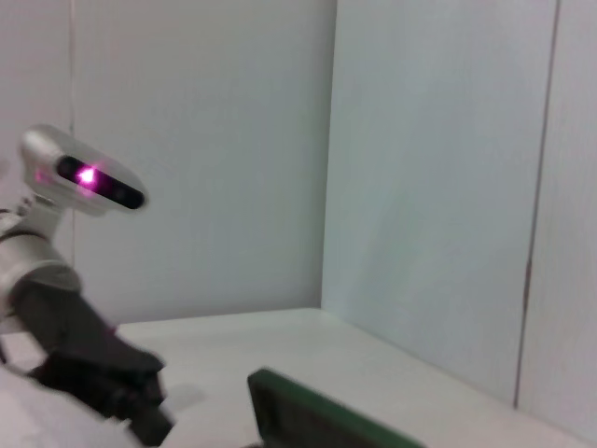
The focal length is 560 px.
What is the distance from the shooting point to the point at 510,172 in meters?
0.557

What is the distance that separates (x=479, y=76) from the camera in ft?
1.936

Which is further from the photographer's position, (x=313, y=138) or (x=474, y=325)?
(x=313, y=138)

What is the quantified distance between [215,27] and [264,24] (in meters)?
0.072

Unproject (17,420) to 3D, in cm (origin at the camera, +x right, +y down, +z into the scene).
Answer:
(-25.2, 17.1, 50.0)

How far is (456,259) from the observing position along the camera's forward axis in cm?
62.7

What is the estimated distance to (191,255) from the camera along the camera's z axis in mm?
801

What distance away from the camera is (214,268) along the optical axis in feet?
2.703

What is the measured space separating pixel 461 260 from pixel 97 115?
460mm

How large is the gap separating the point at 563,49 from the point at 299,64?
392mm

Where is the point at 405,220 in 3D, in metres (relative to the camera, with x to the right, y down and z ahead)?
(0.125, -0.006, 0.700)

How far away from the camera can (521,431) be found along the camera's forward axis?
52.7 centimetres

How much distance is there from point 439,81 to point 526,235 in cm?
20.6

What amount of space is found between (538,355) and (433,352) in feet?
0.488

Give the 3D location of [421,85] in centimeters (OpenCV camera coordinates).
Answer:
(13.7, -16.5, 66.7)

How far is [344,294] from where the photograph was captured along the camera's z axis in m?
0.832

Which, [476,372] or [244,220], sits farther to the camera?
[244,220]

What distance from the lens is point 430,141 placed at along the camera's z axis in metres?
0.655

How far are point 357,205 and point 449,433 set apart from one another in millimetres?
352

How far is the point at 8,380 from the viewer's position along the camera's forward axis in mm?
577
